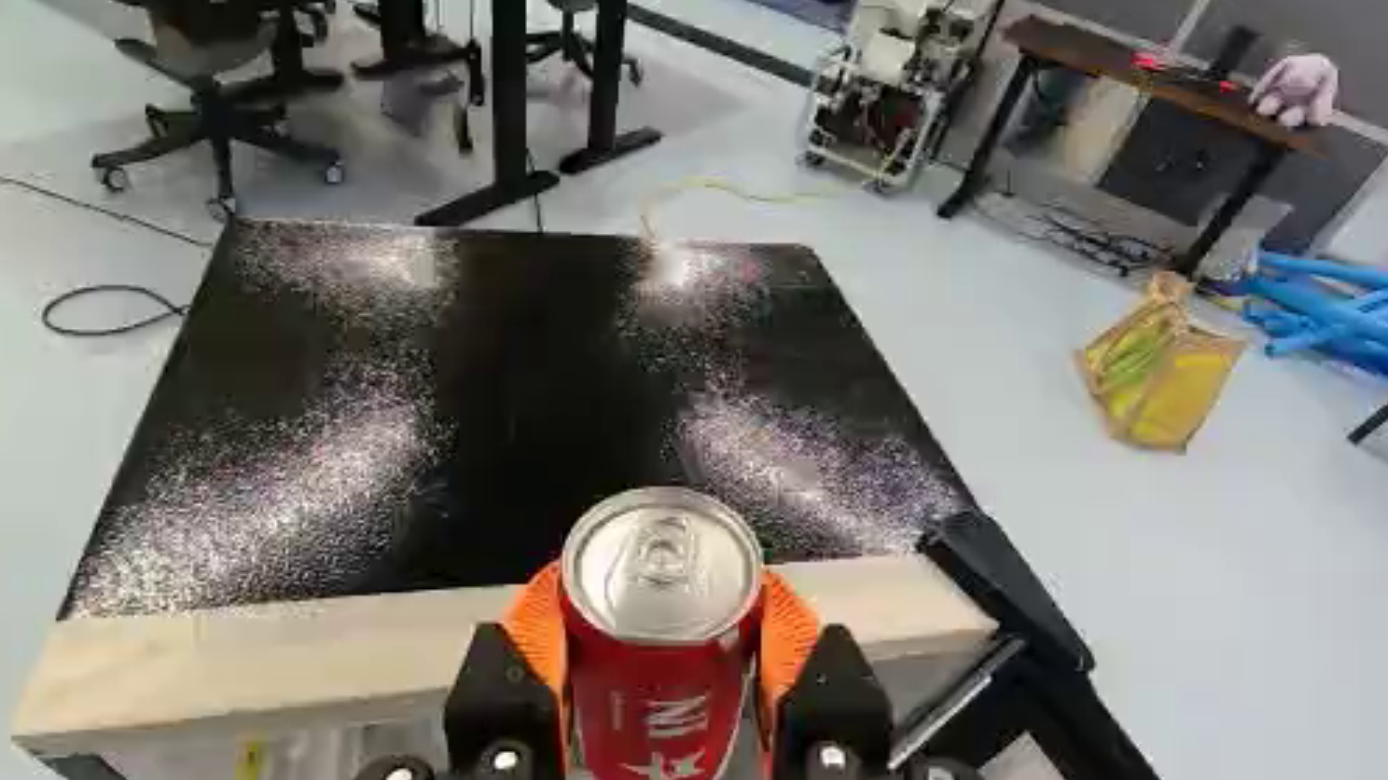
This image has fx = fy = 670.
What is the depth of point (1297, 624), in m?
1.531
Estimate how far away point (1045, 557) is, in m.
1.543
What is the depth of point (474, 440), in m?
0.379
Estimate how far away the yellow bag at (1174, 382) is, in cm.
197.8
